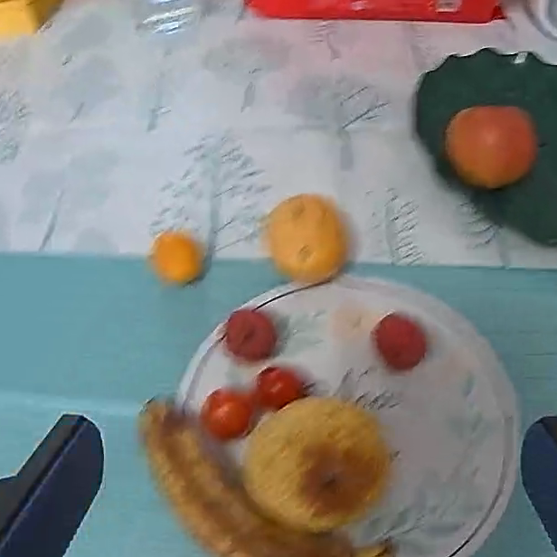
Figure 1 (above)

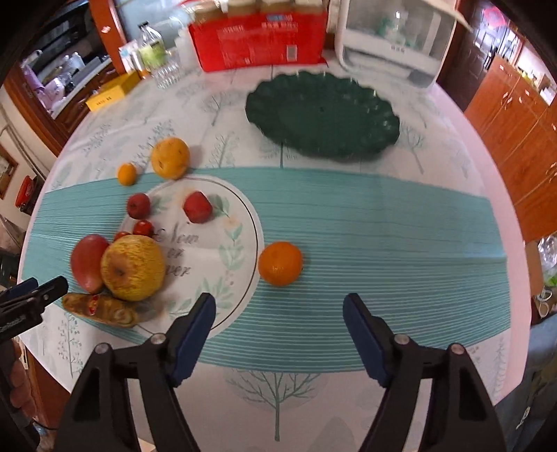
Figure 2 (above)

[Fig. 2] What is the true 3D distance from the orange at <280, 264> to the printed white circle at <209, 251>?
8.3 cm
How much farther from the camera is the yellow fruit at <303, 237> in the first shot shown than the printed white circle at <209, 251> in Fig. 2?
11.6 cm
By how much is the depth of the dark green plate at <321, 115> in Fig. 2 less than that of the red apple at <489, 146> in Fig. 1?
9.5 cm
